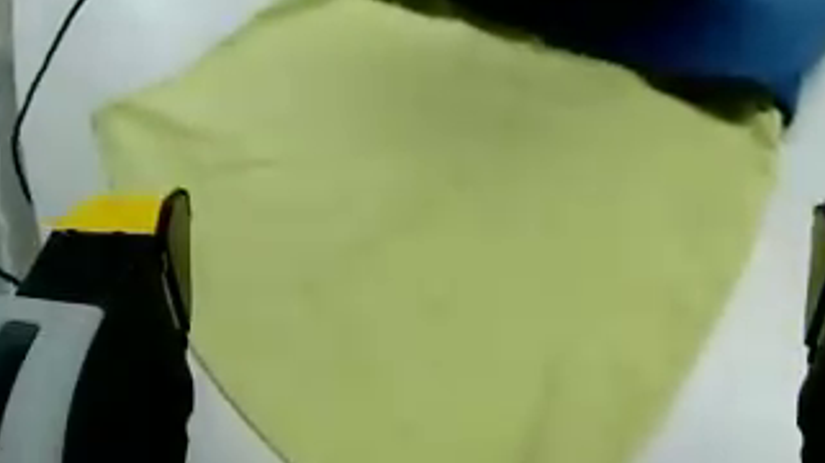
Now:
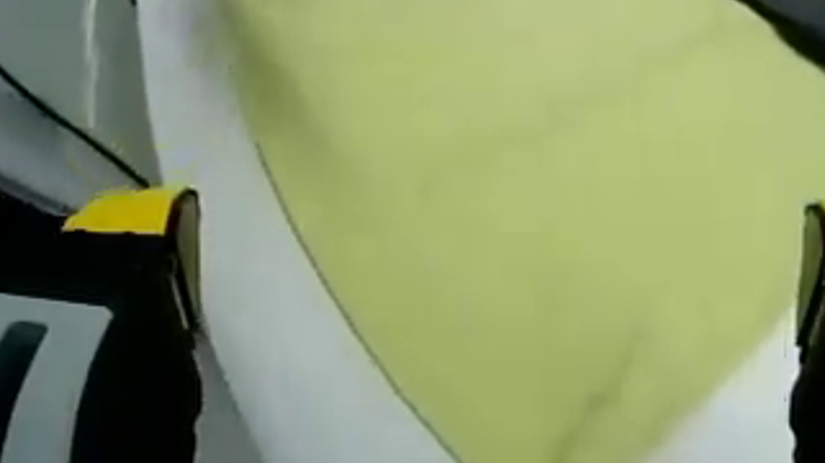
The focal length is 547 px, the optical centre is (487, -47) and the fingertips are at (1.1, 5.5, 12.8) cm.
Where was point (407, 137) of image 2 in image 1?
[286, 241]
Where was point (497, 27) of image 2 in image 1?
[359, 127]
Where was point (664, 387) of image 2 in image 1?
[586, 451]
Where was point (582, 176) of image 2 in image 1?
[462, 252]
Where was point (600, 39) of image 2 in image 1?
[462, 121]
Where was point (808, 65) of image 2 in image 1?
[678, 105]
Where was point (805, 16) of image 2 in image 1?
[670, 59]
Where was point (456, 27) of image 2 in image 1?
[319, 133]
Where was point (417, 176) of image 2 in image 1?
[300, 276]
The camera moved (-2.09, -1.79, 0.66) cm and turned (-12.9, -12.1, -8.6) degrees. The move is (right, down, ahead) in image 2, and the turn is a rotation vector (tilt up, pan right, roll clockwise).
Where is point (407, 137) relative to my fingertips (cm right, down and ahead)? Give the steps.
Same point in image 1: (286, 241)
Lens distortion: too large to triangulate
Depth by eye: about 24.2 cm
Right of the camera: about -3.7 cm
Down from the camera: about 8.6 cm
From the fingertips = (right, down, depth) - fingertips = (-3.7, 8.6, 24.2) - (1.1, 5.5, 12.8) = (-4.8, 3.1, 11.4) cm
Would closing now pinch that exact spot? no
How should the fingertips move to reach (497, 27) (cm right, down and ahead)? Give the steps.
Same point in image 1: (359, 127)
Lens distortion: too large to triangulate
Depth by eye: about 29.0 cm
Right of the camera = (x - centre x) * depth / focal length = (497 - 487) * 29.0 / 547 = 0.5 cm
Down from the camera = (y - centre y) * depth / focal length = (27 - (-47)) * 29.0 / 547 = 3.9 cm
From the fingertips = (right, down, depth) - fingertips = (0.5, 3.9, 29.0) - (1.1, 5.5, 12.8) = (-0.6, -1.6, 16.2) cm
Would closing now pinch that exact spot? no
